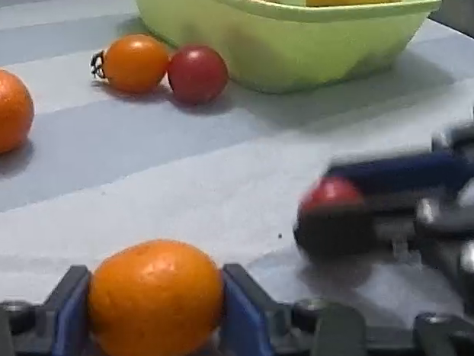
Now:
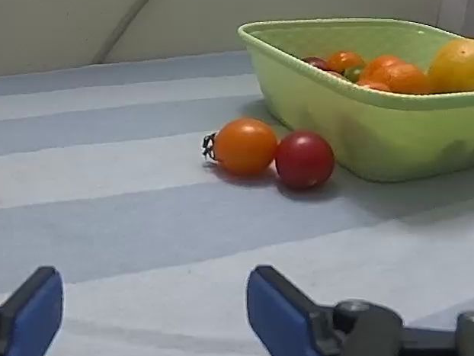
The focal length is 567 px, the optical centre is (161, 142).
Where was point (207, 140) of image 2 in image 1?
[96, 59]
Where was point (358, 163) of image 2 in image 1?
[248, 75]
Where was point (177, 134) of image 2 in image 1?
[60, 55]
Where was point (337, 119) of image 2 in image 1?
[227, 32]
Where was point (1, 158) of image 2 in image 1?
out of view
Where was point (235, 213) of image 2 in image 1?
[135, 130]
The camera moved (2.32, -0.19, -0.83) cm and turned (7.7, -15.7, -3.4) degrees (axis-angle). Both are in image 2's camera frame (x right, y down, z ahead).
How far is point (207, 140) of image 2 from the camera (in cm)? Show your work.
In image 1: (96, 59)
Lens distortion: small
Corrected for the turn = (96, 59) rotated by (-7.7, 15.7, 3.4) degrees = (255, 137)
Shift in x = 255 − 207 = 48 px
Pixels from centre = 255 − 161 = 94 px
Depth = (focal length × move right − pixels from centre × move ahead) ÷ shift = (567 × 2.32 − 94 × (-0.83)) ÷ 48 = (1315.44 − (-78.02)) ÷ 48 = 1393.46 ÷ 48 = 29.0 cm
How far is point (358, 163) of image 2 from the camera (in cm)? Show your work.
In image 1: (248, 75)
Lens distortion: too large to triangulate
Depth ≈ 28.1 cm
